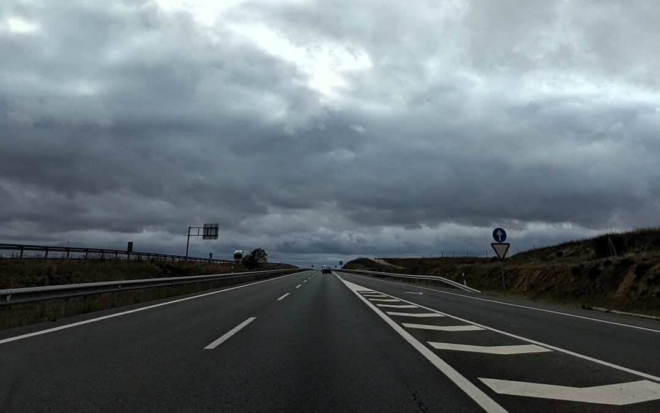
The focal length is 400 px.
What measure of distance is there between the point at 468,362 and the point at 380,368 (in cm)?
139

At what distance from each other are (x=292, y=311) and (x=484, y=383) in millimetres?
7987

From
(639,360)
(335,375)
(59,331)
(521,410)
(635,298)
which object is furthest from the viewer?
(635,298)

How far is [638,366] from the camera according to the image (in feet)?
19.4

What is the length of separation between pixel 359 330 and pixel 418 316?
3368 mm

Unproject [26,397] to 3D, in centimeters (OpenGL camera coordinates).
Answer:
(-329, -207, -435)

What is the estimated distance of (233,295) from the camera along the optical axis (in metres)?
18.1

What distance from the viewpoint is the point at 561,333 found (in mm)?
8867

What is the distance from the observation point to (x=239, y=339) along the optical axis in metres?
7.57

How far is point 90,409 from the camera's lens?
4.04m

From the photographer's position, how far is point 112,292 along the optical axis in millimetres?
13109

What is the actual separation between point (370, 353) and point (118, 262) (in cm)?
3235

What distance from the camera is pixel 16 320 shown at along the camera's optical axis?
10070 mm

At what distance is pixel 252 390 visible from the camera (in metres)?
4.63

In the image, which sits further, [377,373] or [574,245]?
[574,245]

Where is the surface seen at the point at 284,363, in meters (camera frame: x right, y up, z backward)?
(-0.67, -2.29, -5.84)

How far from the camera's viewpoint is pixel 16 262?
24.8 m

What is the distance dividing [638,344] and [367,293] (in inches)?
533

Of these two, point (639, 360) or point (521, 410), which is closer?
point (521, 410)

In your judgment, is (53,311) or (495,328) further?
(53,311)

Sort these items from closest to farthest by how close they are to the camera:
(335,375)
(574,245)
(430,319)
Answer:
(335,375) → (430,319) → (574,245)

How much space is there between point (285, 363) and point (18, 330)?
6556 millimetres

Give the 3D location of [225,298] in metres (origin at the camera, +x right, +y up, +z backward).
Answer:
(-4.29, -3.76, -16.47)
